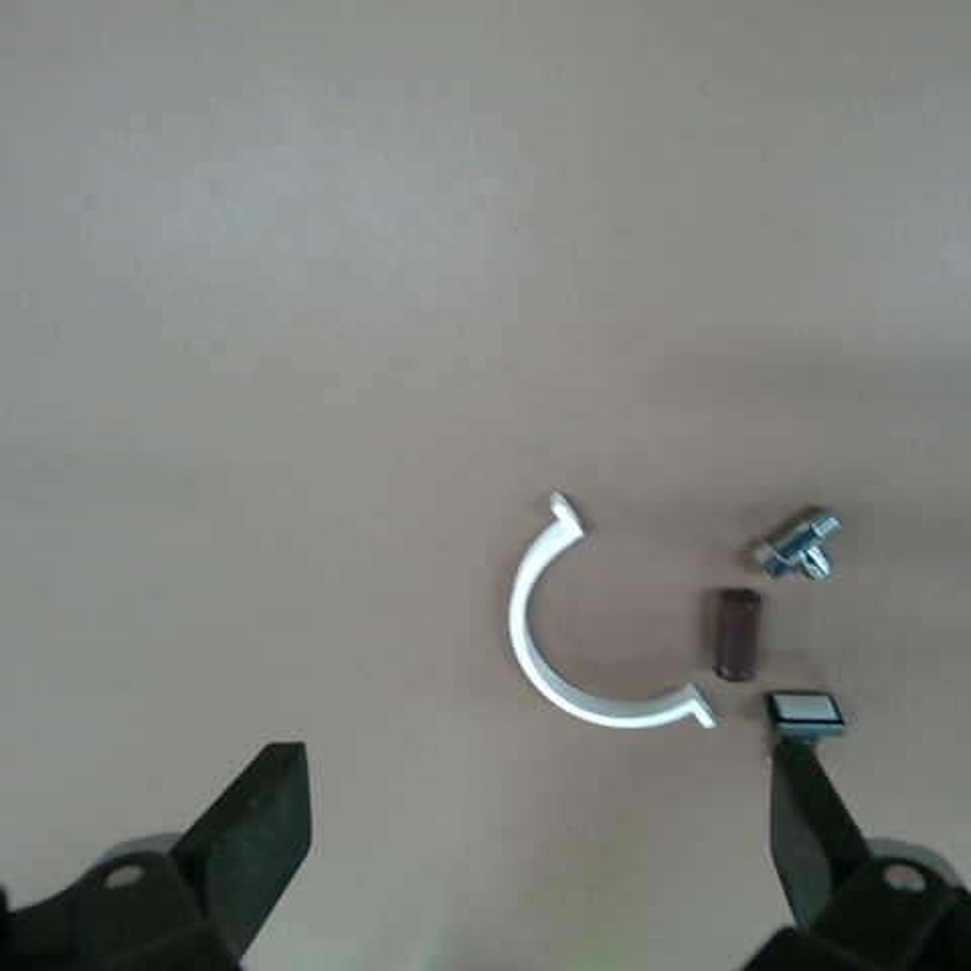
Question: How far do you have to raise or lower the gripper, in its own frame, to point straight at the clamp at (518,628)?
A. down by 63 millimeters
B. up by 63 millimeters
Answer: A

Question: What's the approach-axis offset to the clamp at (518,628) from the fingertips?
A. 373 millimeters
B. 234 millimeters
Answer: A

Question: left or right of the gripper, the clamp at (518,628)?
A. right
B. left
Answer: B

